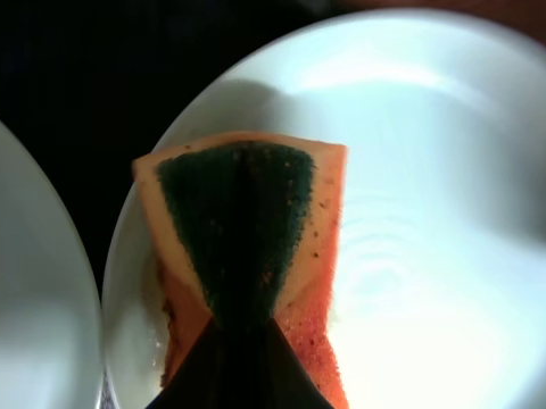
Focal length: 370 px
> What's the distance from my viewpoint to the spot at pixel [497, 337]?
Roughly 15.7 cm
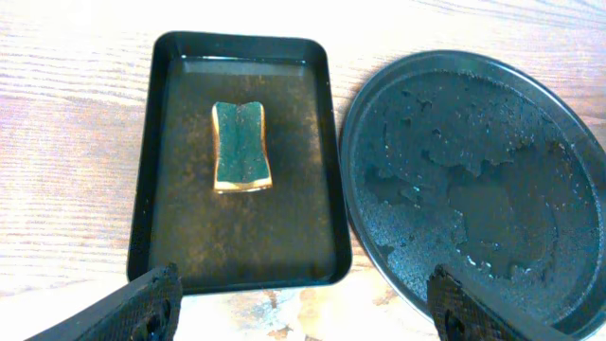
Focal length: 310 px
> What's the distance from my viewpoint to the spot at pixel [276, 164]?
Roughly 33.1 cm
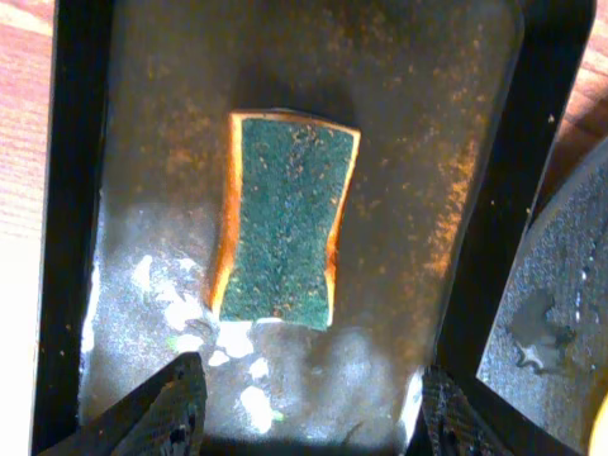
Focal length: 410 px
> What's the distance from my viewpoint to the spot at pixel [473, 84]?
Roughly 18.7 cm
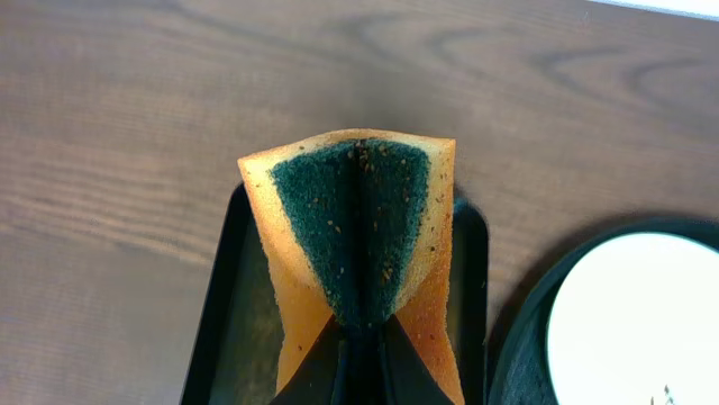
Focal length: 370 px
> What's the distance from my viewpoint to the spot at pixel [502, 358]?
Roughly 25.6 cm
